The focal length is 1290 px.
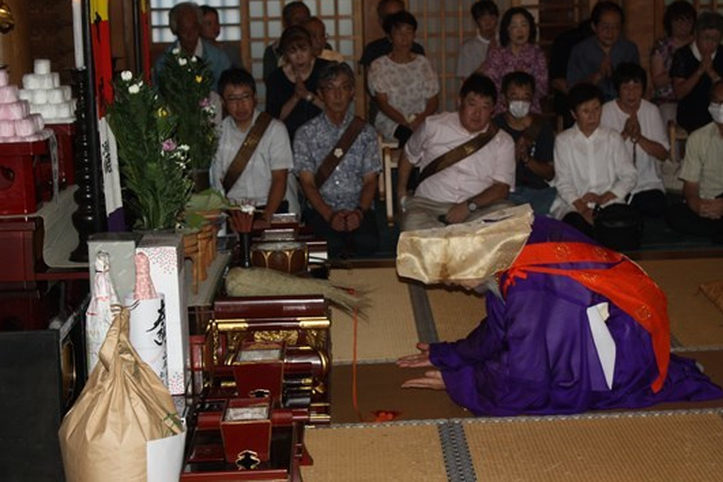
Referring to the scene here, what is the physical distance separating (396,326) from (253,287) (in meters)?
0.89

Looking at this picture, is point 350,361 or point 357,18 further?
point 357,18

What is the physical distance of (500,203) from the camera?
6.21 m

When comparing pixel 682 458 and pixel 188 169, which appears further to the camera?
pixel 188 169

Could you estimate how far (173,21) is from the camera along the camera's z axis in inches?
302

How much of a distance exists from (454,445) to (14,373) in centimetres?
128

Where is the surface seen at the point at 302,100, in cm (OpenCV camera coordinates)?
(-33, -80, 734)

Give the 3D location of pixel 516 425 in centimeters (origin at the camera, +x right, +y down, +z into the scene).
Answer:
(45, 54, 375)

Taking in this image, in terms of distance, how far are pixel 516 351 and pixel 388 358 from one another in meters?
0.70

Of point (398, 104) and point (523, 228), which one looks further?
point (398, 104)

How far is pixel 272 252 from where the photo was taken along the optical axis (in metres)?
4.41

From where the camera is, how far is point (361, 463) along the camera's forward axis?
3.49 meters

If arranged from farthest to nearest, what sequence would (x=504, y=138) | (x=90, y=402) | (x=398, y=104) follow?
(x=398, y=104) → (x=504, y=138) → (x=90, y=402)

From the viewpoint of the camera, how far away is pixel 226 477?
267 centimetres

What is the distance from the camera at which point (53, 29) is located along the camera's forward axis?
8.66 metres

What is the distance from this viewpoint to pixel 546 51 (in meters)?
10.2

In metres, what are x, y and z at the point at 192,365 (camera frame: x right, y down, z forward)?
(-0.43, 0.32, 3.28)

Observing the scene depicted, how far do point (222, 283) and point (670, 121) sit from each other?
179 inches

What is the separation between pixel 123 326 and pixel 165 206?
91 cm

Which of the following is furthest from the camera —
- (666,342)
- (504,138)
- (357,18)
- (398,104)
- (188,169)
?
(357,18)

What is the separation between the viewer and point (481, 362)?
13.3 feet

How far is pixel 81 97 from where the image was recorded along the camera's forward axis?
380cm

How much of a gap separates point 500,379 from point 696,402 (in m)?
0.62
